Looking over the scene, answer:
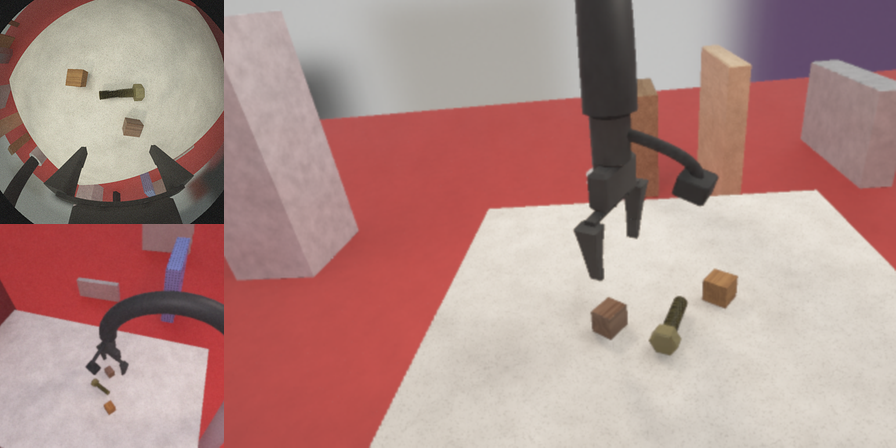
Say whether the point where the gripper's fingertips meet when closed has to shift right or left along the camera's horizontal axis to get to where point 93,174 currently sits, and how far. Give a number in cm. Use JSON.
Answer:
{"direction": "left", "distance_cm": 8.6}

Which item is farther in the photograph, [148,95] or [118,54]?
[148,95]

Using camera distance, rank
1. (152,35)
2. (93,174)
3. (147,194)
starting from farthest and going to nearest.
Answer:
1. (147,194)
2. (93,174)
3. (152,35)

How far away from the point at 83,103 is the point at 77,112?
3.0 cm

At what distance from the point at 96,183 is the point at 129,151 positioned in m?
0.270

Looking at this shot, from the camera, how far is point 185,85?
0.168 meters

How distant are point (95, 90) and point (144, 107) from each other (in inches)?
4.66

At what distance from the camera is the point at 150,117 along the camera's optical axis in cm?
19.8

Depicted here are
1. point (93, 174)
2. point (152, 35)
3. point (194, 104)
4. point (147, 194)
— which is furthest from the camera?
point (147, 194)

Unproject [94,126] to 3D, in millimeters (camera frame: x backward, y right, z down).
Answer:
(-207, -45, 37)

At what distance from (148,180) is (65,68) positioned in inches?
51.12

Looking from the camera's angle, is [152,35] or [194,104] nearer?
[152,35]

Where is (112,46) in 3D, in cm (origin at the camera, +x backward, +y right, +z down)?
(-14.9, 0.2, -14.7)

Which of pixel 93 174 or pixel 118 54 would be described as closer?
pixel 118 54

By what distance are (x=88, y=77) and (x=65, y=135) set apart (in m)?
0.175

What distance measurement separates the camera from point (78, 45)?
147 mm

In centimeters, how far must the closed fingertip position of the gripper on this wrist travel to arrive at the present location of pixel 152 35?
26.8

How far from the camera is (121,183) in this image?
142.3 cm

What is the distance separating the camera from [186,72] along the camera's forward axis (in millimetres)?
157

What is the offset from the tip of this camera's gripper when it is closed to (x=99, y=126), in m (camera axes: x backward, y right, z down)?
(-0.089, -0.042, -0.022)

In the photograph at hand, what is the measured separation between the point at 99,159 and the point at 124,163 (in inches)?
3.28

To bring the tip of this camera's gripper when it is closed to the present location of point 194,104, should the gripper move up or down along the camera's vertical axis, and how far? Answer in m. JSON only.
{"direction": "up", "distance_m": 0.082}

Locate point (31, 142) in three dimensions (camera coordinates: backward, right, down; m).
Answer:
(-1.166, -1.766, 0.679)

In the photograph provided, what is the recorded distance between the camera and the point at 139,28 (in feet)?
0.425

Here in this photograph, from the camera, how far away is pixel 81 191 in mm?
1205

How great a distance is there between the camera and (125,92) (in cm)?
15.8

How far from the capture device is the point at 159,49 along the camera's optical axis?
146mm
